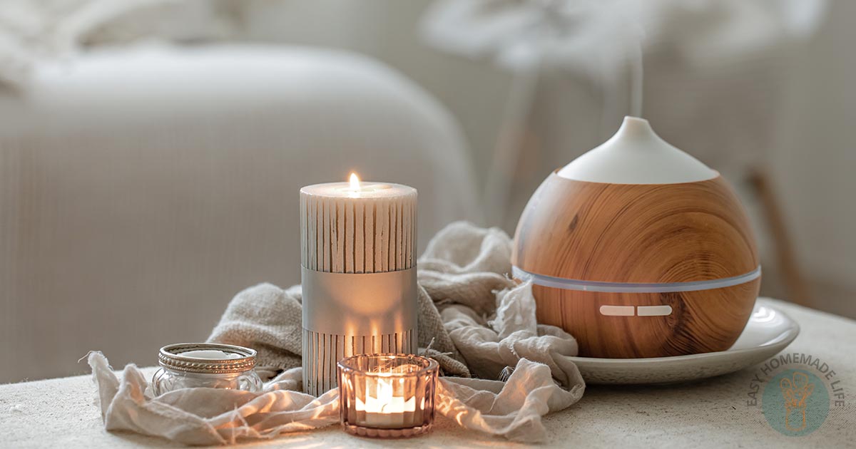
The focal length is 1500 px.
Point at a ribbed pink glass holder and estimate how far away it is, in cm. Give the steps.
Position in the image: (386, 394)
Opposite edges: (339, 395), (434, 393)
Size in pixels = √((434 - 339)² + (395 - 393)²) = 95 px
True size ≈ 5.5 cm
Distance from the camera = focal length · true size / size in pixels = 1500 · 5.5 / 95 = 86.8 cm
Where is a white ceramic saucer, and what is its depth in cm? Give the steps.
Position in the image: (700, 365)
Opposite edges: (586, 380), (797, 331)
Size in pixels = √((797 - 586)² + (380 - 331)²) = 217 px
True size ≈ 13.8 cm
Distance from the camera = focal length · true size / size in pixels = 1500 · 13.8 / 217 = 95.4 cm
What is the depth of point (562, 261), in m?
0.965
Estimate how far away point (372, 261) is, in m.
0.909
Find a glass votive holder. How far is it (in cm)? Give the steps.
Position in the image: (205, 368)
Opposite edges: (151, 376), (254, 367)
Size in pixels = √((254 - 151)² + (376 - 367)²) = 103 px
True size ≈ 6.1 cm
Distance from the camera = focal length · true size / size in pixels = 1500 · 6.1 / 103 = 88.8 cm
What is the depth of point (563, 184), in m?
0.986
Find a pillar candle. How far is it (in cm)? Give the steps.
Position in the image: (356, 274)
Opposite edges: (334, 386), (367, 183)
Size in pixels = √((367 - 334)² + (386 - 183)²) = 206 px
True size ≈ 12.5 cm
Distance from the camera = focal length · true size / size in pixels = 1500 · 12.5 / 206 = 91.0 cm
